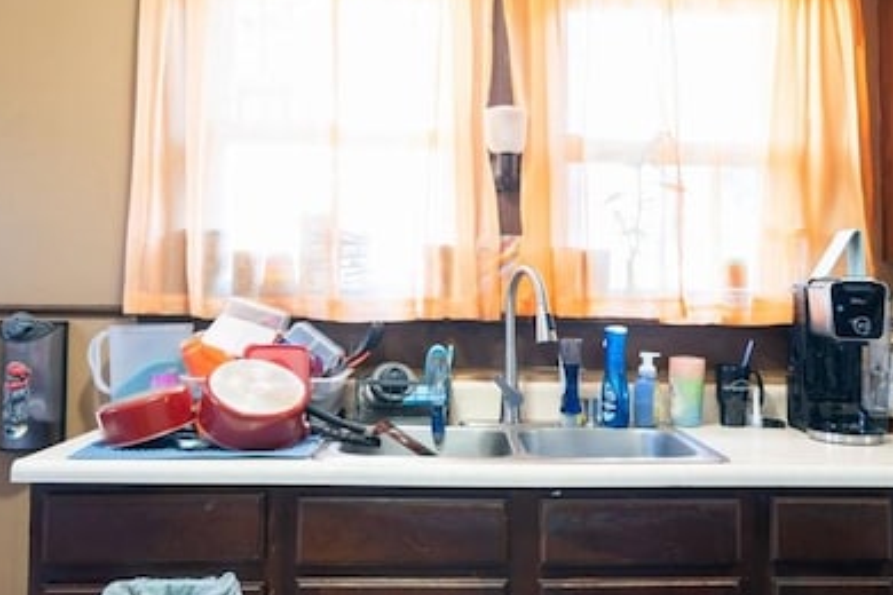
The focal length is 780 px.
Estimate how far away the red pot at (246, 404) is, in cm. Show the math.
Endpoints: (198, 402), (309, 402)
Real size ≈ 21.6 cm
Apparent size = 309 − 198 = 111 px
Distance = focal length × real size / apparent size = 780 × 21.6 / 111 = 151.8 cm
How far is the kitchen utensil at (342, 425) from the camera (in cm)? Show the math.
Endpoints: (306, 416), (380, 442)
Real size ≈ 16.6 cm
Apparent size = √((380 − 306)² + (442 − 416)²) = 78 px
Distance = focal length × real size / apparent size = 780 × 16.6 / 78 = 166.0 cm
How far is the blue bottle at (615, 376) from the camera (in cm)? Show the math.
Endpoints: (617, 324), (614, 427)
Real size ≈ 25.6 cm
Apparent size = √((617 − 614)² + (427 − 324)²) = 103 px
Distance = focal length × real size / apparent size = 780 × 25.6 / 103 = 193.9 cm
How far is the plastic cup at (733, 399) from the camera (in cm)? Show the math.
Endpoints: (733, 364), (733, 427)
Real size ≈ 16.4 cm
Apparent size = 427 − 364 = 63 px
Distance = focal length × real size / apparent size = 780 × 16.4 / 63 = 203.0 cm
